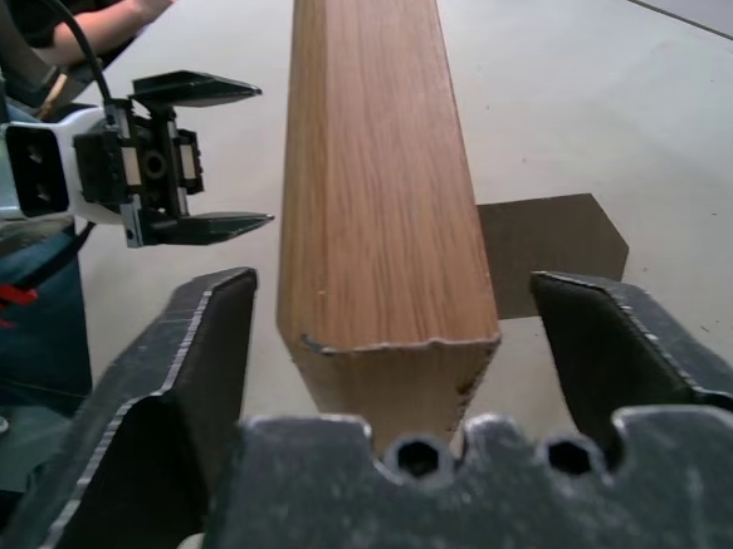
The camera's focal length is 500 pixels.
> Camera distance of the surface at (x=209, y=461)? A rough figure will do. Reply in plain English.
The camera sees the surface at (x=209, y=461) at a depth of 3 in.
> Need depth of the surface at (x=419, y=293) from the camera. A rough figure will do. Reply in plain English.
Along the camera's viewing axis, the surface at (x=419, y=293) is 3 in out.
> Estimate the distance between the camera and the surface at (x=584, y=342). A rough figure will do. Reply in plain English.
Looking through the camera, the surface at (x=584, y=342) is about 3 in away.
